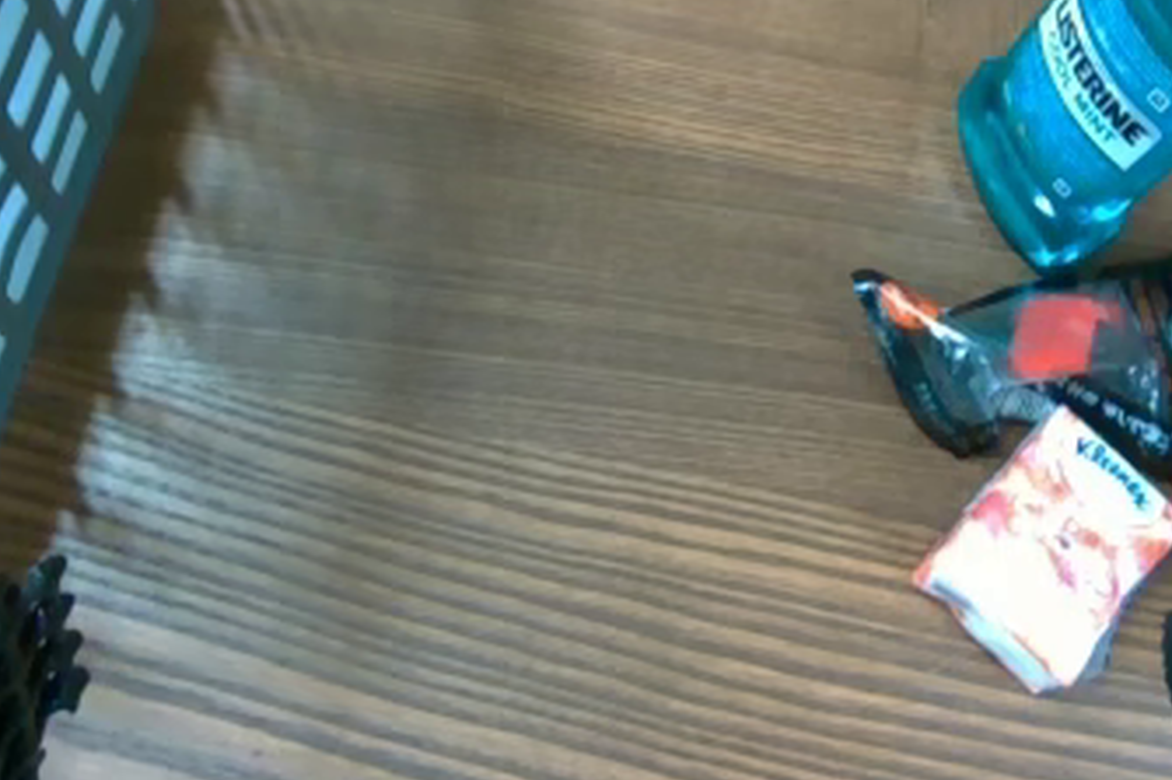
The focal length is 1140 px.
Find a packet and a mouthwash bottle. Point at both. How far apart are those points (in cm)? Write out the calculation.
Packet: at (1072, 529), depth ≈ 34.8 cm
Mouthwash bottle: at (1156, 50), depth ≈ 31.6 cm
Gap in the image plane ≈ 14.2 cm
Depth gap = 34.8 - 31.6 = 3.2 cm
Distance = sqrt(gap in the image plane^2 + depth gap^2) = sqrt(14.2^2 + 3.2^2) = 14.6 cm
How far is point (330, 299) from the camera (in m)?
0.39
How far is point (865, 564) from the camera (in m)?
0.37
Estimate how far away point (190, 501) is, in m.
0.36
